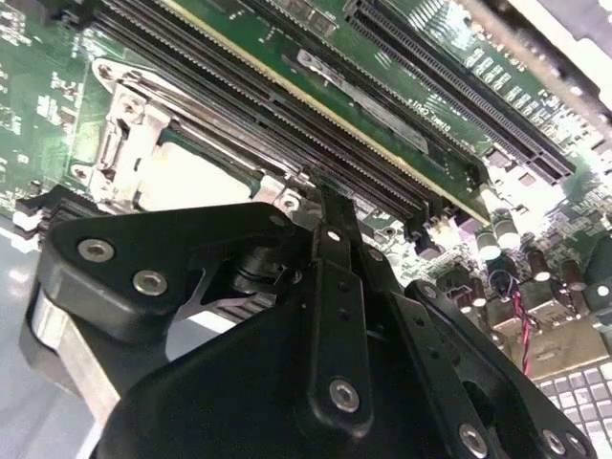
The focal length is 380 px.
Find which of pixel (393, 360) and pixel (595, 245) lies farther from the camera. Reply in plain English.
Pixel (595, 245) sits farther back.
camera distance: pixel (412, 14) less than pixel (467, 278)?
yes
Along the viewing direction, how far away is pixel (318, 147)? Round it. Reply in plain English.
Somewhere near 6 inches.
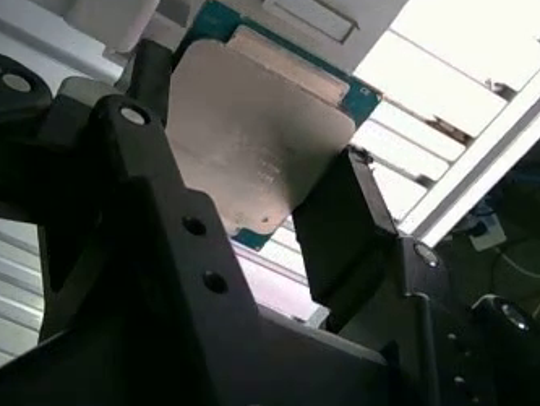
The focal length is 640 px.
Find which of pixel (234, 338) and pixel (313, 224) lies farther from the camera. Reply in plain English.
Pixel (313, 224) sits farther back.
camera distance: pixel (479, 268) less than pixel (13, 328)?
no
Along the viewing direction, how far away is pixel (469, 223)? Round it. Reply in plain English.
Somewhere near 59 inches.
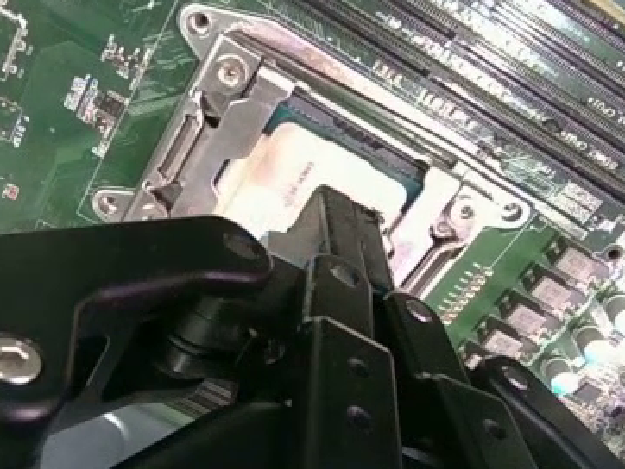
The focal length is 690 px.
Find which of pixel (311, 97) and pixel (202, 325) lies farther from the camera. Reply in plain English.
Pixel (311, 97) sits farther back.
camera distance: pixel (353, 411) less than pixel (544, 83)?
yes
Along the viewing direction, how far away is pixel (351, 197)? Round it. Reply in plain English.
Somewhere near 7 inches.
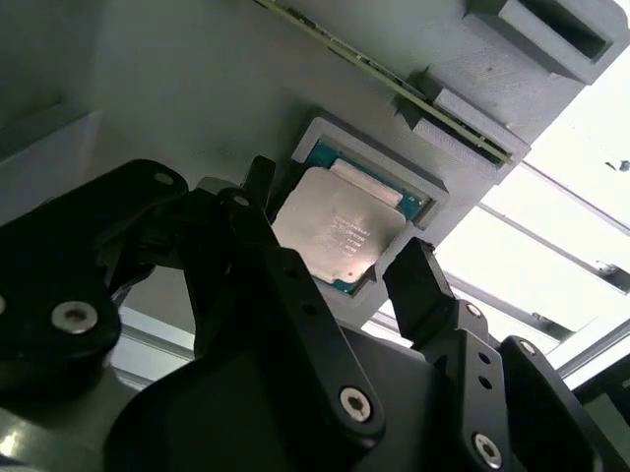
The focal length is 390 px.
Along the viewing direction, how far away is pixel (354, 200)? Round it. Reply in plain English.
Somewhere near 6 inches.
